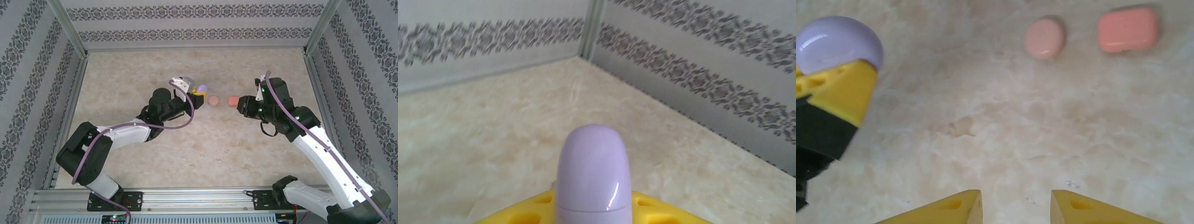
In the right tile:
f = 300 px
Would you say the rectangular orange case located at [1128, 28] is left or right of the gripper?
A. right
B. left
A
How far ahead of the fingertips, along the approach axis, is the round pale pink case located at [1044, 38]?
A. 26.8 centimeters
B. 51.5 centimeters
A
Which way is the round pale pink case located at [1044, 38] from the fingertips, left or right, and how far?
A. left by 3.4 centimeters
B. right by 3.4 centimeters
B
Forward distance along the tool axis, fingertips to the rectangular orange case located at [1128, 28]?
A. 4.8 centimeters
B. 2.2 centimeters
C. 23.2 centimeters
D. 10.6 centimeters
C
